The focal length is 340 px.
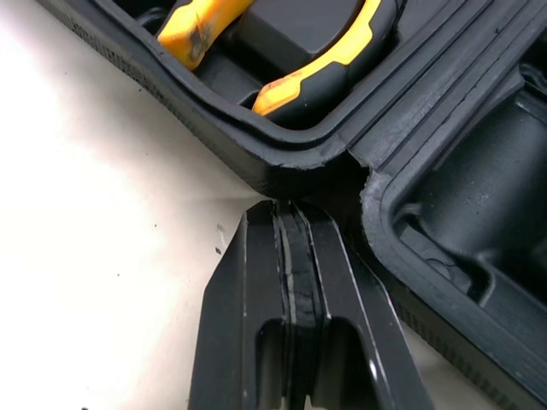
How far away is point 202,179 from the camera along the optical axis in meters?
0.110

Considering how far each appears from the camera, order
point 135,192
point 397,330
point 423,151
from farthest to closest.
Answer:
1. point 135,192
2. point 423,151
3. point 397,330

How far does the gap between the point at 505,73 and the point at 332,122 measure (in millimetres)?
57

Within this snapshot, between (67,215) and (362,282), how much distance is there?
0.099m

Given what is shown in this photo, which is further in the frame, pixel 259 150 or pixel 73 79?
pixel 73 79

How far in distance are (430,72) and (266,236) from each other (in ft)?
0.211

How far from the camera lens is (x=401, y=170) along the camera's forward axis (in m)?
0.075

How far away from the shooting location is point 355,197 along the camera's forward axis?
0.076 metres

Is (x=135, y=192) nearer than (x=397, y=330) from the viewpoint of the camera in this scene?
No

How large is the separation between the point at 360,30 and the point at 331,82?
0.020 metres

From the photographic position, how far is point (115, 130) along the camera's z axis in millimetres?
121

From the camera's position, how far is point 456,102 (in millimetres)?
86

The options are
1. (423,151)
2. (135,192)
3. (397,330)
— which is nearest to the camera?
(397,330)

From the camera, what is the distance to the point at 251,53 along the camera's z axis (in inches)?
4.33

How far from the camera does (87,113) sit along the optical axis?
12.5cm

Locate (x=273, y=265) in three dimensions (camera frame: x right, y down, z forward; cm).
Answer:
(0.0, 1.1, 6.3)

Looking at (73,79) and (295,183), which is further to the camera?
(73,79)

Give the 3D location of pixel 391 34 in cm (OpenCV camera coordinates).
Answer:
(3.7, -5.3, 10.3)

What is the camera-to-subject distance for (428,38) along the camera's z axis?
0.094 m

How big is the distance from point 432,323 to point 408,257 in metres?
0.014

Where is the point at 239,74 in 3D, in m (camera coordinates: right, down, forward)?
(-0.012, -0.046, 0.117)

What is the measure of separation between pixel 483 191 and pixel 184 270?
95 millimetres

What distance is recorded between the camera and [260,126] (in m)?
0.075
